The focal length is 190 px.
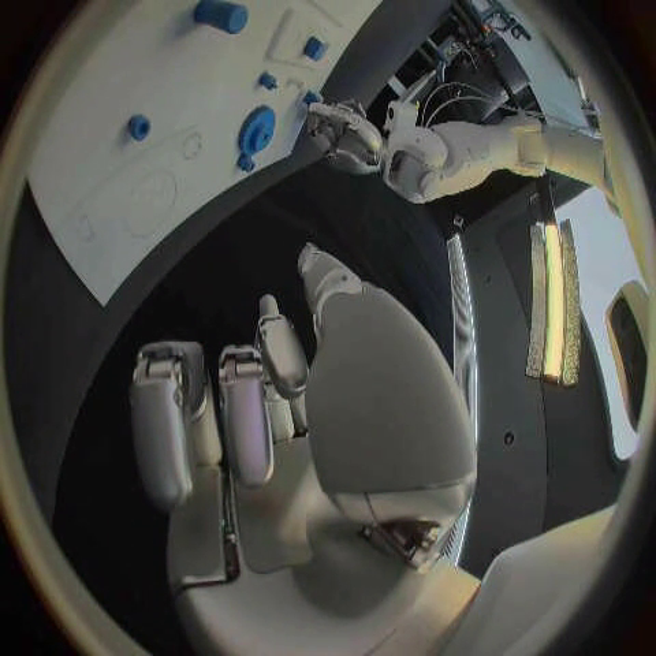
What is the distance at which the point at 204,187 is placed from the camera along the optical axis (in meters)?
0.185

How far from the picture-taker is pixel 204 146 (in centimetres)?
13.6

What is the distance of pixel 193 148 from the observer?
124mm

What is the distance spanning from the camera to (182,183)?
14.4 centimetres

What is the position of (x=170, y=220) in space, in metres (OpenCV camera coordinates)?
(-0.184, -0.103, 0.162)

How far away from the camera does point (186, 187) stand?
0.154m

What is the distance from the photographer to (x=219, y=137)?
14.5 cm

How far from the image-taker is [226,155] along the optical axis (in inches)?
6.95

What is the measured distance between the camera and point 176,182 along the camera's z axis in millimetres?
135

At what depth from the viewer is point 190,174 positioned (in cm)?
14.6
